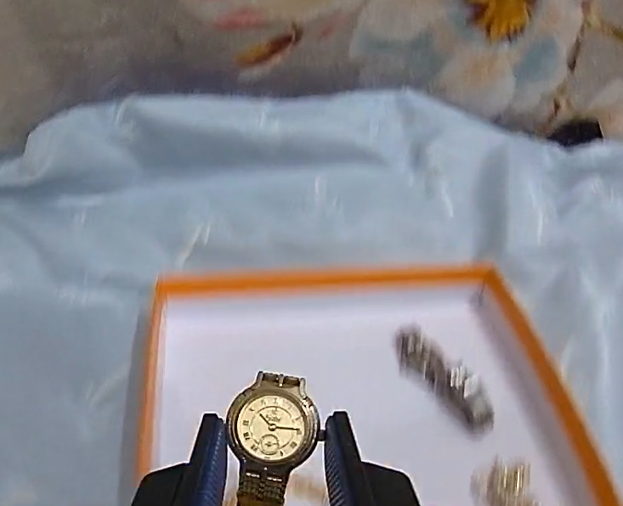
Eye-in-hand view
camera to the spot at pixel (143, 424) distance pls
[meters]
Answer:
0.205 meters.
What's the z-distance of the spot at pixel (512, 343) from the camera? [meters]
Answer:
0.289 meters.
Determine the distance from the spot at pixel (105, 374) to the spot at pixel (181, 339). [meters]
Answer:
0.048 meters.
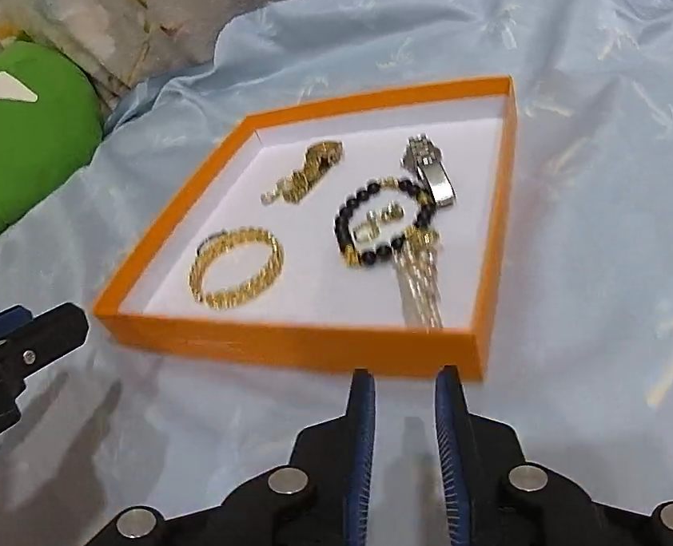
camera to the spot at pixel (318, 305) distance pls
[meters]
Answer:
0.239 meters.
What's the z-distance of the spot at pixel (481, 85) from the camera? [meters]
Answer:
0.293 meters.
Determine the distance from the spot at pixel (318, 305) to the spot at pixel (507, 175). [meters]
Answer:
0.113 meters.
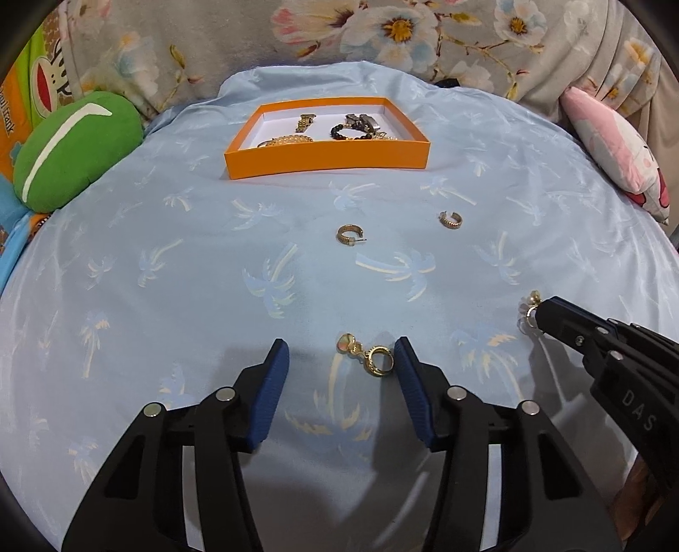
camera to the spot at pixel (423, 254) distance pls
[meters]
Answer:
0.168 meters.
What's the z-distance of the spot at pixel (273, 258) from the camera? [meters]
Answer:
0.168 meters.
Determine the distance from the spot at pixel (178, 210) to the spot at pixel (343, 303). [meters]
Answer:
0.188 meters.
